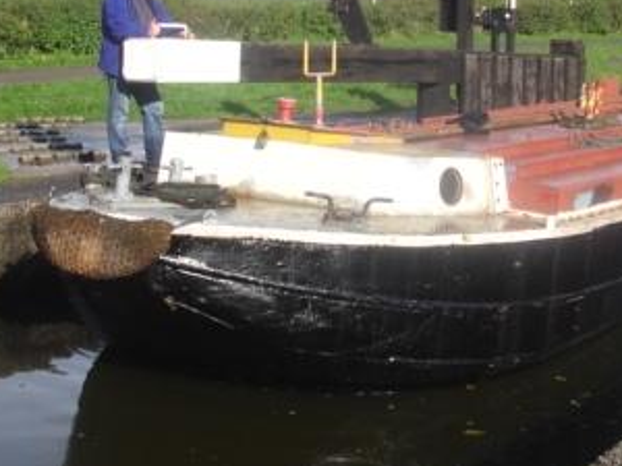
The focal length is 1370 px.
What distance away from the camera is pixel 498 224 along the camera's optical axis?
819 centimetres

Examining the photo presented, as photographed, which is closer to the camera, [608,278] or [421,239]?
[421,239]

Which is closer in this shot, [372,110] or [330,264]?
[330,264]

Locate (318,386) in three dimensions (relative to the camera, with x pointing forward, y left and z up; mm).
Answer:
(8140, -47, -898)

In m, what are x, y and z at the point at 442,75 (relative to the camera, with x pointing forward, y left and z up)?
(11.03, -1.07, 1.28)

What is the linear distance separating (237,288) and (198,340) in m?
0.52

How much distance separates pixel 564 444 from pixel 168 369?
237 cm

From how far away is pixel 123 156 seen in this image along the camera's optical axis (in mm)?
8184

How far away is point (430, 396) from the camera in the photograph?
27.6 feet

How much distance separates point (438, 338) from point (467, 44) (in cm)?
455

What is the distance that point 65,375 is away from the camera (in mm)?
9189

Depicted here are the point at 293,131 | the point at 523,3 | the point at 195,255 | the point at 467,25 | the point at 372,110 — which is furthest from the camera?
the point at 523,3

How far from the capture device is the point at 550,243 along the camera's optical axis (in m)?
8.31

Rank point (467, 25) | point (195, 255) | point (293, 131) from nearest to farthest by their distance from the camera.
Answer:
point (195, 255) → point (293, 131) → point (467, 25)

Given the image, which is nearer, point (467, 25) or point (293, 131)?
point (293, 131)

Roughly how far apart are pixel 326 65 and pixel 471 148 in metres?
1.16

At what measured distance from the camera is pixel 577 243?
8580 mm

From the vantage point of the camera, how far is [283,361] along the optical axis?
7848mm

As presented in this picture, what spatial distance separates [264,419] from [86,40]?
1706cm

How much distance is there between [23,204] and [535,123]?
4.12 meters

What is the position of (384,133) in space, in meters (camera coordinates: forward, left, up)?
(9.30, -0.50, 0.68)

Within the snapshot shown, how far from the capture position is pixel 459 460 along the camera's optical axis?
7.63 metres

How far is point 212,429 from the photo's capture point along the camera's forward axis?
790cm
